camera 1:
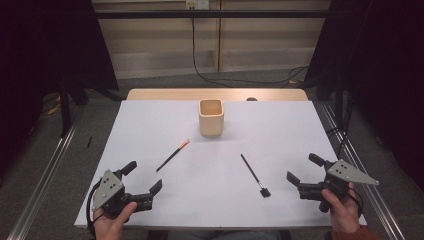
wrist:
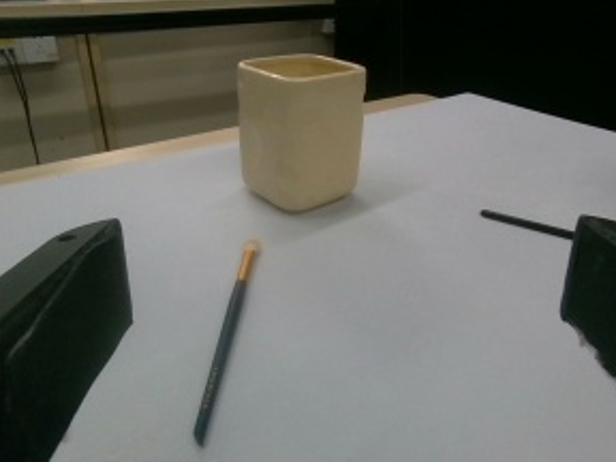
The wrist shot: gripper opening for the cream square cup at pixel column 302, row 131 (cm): 10
